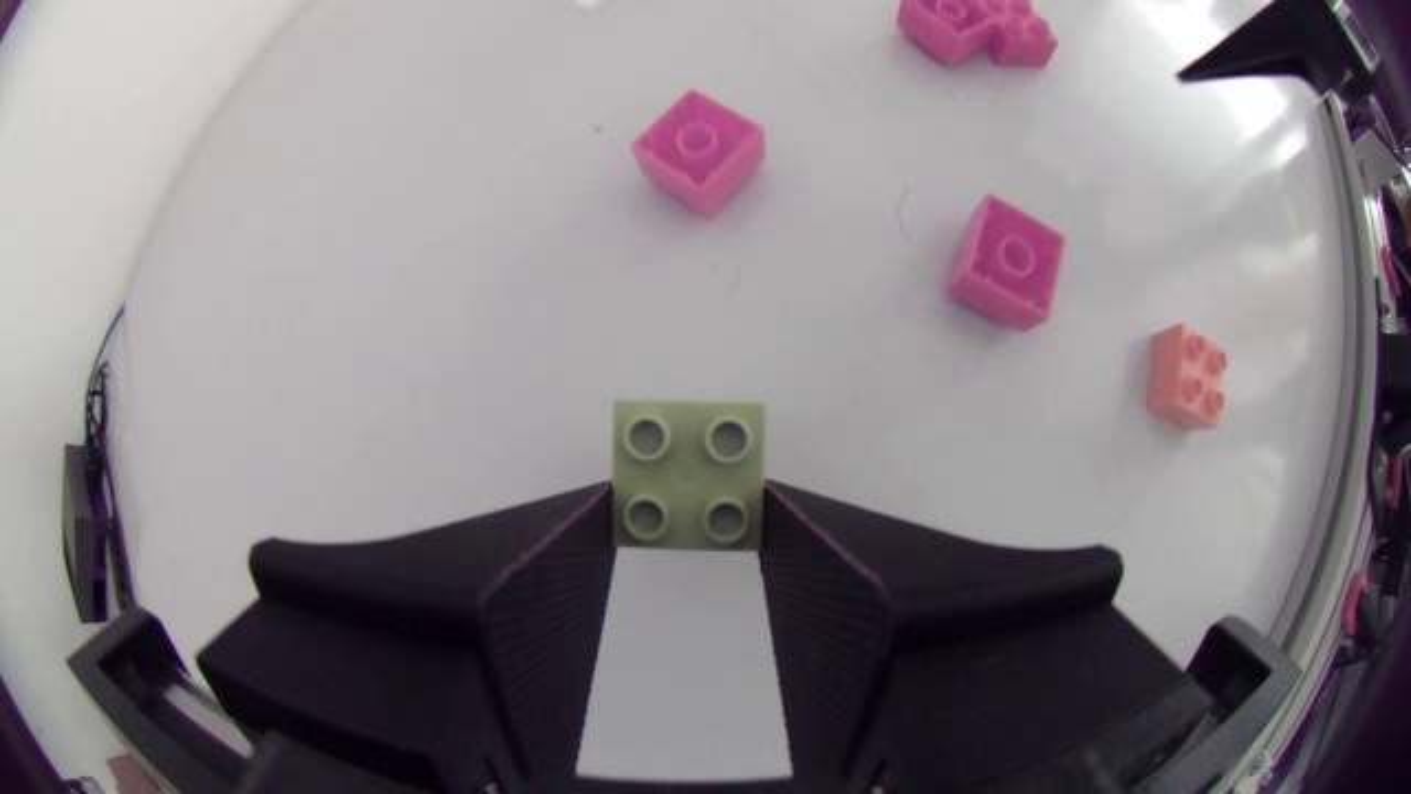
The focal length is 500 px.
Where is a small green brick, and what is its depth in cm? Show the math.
Location: (688, 444)
Endpoints: (614, 473), (762, 477)
Size in the image = sqrt((762 - 614)^2 + (477 - 473)^2) = 148 px
Actual size ≈ 3.0 cm
Depth = focal length * actual size / size in the image = 500 * 3.0 / 148 = 10.1 cm
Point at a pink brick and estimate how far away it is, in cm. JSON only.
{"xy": [697, 151], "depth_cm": 15.8}
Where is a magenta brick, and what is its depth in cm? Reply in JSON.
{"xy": [949, 25], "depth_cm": 15.0}
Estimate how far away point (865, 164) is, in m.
0.162
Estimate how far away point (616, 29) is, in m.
0.196
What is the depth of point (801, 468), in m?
0.147
